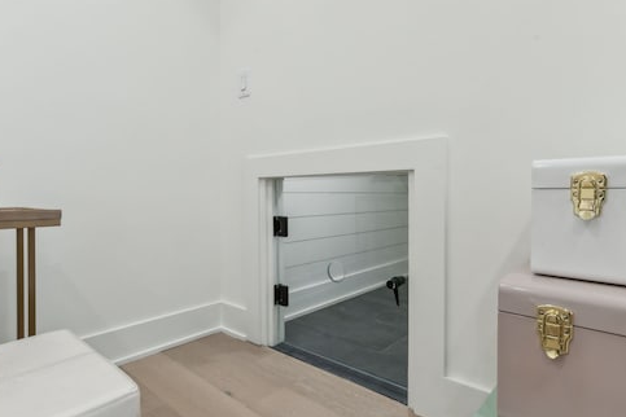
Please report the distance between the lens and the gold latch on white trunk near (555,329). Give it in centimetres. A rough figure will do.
54 centimetres.
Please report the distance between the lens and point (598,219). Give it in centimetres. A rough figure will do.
55 centimetres.
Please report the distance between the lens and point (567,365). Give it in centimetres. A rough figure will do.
53 centimetres.
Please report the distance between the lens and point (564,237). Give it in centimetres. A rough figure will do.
57 centimetres.
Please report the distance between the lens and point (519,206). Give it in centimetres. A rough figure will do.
72 centimetres.
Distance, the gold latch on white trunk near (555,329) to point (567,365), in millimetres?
45 millimetres.
